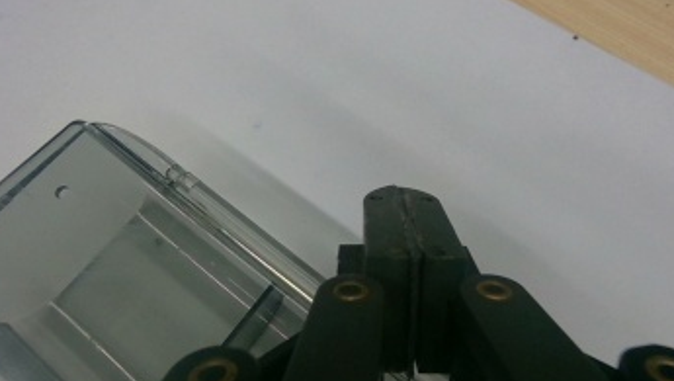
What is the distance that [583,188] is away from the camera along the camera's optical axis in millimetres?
148

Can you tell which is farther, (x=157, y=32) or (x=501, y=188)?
(x=157, y=32)

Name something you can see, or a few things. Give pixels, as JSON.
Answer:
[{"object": "clear compartment box", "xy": [131, 288]}]

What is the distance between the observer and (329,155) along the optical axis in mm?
158

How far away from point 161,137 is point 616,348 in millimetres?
174

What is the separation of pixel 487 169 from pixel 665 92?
0.263 ft

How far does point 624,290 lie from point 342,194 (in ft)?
0.328

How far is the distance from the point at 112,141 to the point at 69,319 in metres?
0.065

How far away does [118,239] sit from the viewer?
0.495 feet

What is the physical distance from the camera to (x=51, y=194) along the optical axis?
0.520 feet

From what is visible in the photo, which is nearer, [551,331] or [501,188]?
[551,331]

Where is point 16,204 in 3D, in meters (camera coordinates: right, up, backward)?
(-0.114, -0.005, -0.158)

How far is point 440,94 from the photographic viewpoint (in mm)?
165

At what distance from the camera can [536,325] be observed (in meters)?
0.061

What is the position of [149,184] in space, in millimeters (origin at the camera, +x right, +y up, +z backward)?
(-68, 2, -158)

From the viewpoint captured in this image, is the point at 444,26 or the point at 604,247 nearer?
the point at 604,247

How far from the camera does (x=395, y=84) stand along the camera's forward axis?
6.60 inches

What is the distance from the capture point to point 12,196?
0.159 metres
